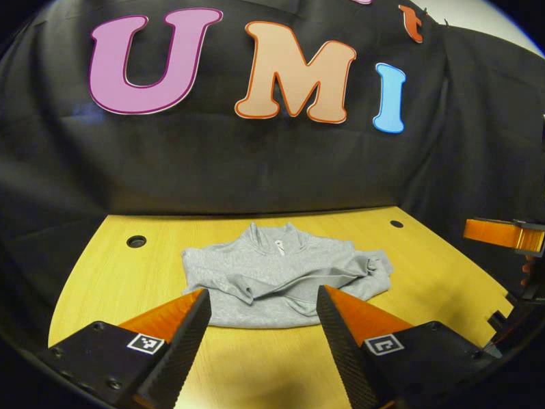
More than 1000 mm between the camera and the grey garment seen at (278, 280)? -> No
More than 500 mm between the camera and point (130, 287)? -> No
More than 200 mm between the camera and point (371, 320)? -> No
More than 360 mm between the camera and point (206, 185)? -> Yes
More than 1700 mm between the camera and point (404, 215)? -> No
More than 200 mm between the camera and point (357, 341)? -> No
